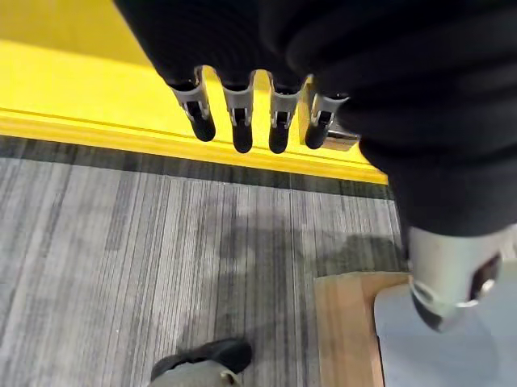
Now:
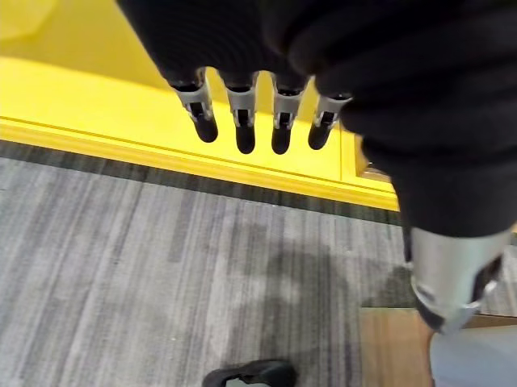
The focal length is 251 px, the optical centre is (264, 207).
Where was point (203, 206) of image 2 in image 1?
[145, 187]
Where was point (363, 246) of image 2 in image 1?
[317, 218]
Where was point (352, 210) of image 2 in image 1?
[306, 183]
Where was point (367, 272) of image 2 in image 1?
[321, 244]
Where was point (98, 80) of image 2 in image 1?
out of view
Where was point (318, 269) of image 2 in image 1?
[272, 244]
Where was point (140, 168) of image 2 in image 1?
[67, 148]
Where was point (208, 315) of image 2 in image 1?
[156, 302]
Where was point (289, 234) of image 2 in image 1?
[242, 211]
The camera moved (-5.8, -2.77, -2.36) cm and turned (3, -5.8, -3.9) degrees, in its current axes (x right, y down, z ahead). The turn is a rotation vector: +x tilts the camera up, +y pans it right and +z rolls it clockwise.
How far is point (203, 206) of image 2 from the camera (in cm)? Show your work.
Match in image 1: (145, 187)
Lens distortion: small
With the camera's turn undone = (145, 187) rotated by (-3, 5.8, 3.9) degrees = (176, 194)
Parallax in x = 176 - 203 = -27 px
Pixels from centre = 176 - 264 = -88 px
Depth = (focal length * move right - pixels from centre * move ahead) / parallax = (251 * (-5.8) - (-88) * (-2.36)) / (-27) = (-1455.8 - 207.68) / (-27) = -1663.48 / (-27) = 61.6 cm
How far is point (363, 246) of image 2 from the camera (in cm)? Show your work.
Match in image 1: (317, 218)
Lens distortion: small
With the camera's turn undone = (317, 218) rotated by (-3, 5.8, 3.9) degrees = (343, 236)
Parallax in x = 343 - 363 = -20 px
Pixels from centre = 343 - 264 = 79 px
Depth = (focal length * move right - pixels from centre * move ahead) / parallax = (251 * (-5.8) - 79 * (-2.36)) / (-20) = (-1455.8 - (-186.44)) / (-20) = -1269.36 / (-20) = 63.5 cm
